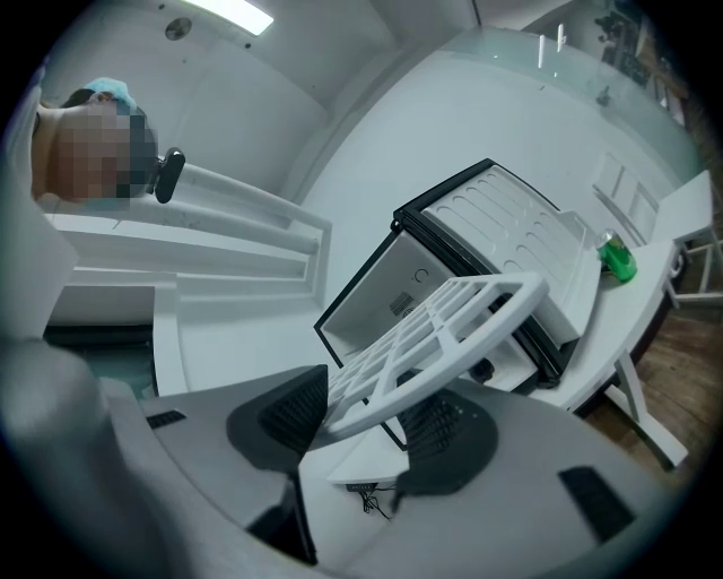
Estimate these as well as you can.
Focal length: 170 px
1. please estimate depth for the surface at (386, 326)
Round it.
0.63 metres
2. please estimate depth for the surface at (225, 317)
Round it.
0.74 metres
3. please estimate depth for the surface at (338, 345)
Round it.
0.50 metres
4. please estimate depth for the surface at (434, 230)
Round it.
0.31 metres
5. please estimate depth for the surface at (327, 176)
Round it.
1.33 metres
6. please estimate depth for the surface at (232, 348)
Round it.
0.66 metres
